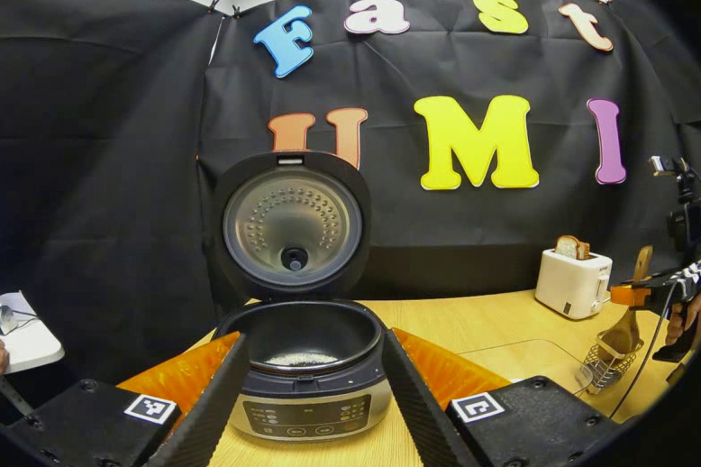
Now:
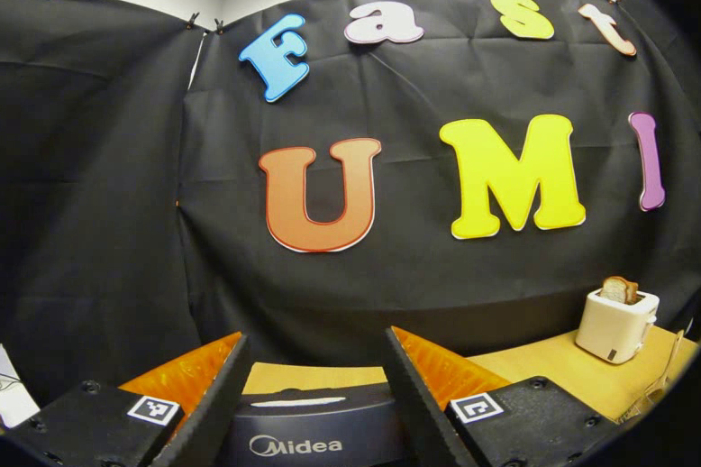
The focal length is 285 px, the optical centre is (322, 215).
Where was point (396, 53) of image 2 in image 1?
[384, 42]
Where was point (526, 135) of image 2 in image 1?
[487, 111]
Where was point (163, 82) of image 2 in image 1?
[188, 58]
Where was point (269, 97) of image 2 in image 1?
[279, 74]
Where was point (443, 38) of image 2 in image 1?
[426, 31]
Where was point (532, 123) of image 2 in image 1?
[493, 101]
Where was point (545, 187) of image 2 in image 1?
[501, 153]
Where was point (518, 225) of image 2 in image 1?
[477, 182]
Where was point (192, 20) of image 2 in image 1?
[212, 6]
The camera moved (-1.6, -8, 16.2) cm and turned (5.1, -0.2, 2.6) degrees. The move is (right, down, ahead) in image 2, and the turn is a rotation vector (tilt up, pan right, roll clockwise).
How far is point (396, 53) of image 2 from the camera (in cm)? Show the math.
In image 1: (384, 42)
Lens distortion: too large to triangulate
Depth by eye ~ 59.8 cm
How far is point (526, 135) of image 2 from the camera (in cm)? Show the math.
In image 1: (487, 111)
Lens distortion: too large to triangulate
Depth by eye ~ 47.5 cm
